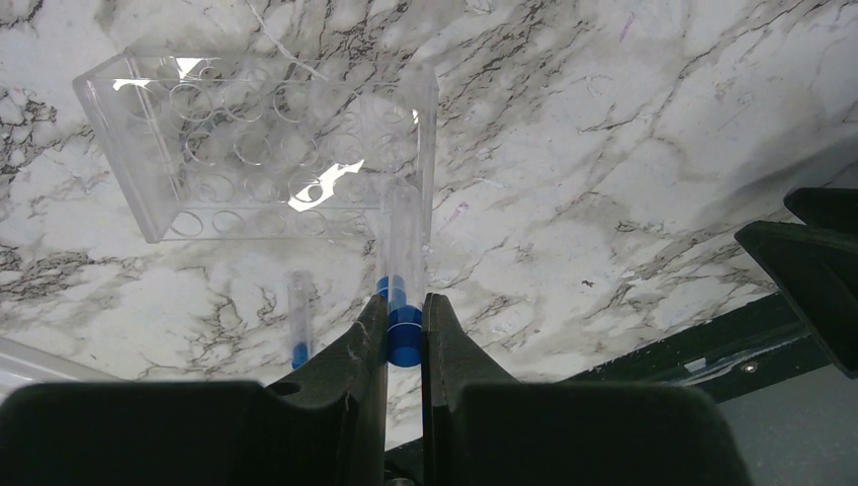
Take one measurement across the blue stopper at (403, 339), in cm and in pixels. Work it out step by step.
Physical size ≈ 1.8 cm
Endpoints: (403, 367), (405, 306)
Size in pixels = √((405 − 403)² + (367 − 306)²) = 61 px
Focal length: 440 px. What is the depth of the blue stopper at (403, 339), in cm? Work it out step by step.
Distance from the camera = focal length × physical size / size in pixels = 440 × 1.8 / 61 = 13.0 cm
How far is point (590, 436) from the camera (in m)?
0.032
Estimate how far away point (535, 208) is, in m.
0.247
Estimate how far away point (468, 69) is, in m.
0.196
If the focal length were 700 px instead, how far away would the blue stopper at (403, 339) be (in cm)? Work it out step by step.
Distance from the camera = focal length × physical size / size in pixels = 700 × 1.8 / 61 = 20.7 cm
